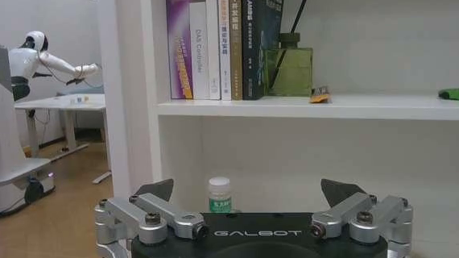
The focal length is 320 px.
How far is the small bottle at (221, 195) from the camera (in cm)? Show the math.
Actual size ≈ 3.9 cm
Opposite edges: (208, 195), (230, 195)
Size in pixels = 230 − 208 = 22 px
Depth = focal length × actual size / size in pixels = 320 × 3.9 / 22 = 56.7 cm
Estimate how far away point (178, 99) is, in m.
0.58
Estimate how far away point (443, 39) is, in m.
0.64
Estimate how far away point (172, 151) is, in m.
0.60
